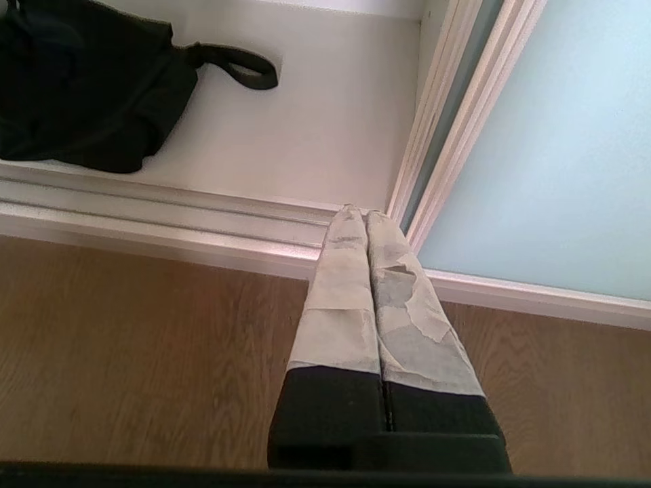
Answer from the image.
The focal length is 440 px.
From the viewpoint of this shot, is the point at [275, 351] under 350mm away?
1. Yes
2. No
2
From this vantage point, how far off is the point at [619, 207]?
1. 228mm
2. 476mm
2
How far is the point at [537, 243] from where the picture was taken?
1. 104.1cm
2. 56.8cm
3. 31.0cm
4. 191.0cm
2
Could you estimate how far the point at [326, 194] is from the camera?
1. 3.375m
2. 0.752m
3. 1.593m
2
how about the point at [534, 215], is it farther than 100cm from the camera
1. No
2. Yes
1
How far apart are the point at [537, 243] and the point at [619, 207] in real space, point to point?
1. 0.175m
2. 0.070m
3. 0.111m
3
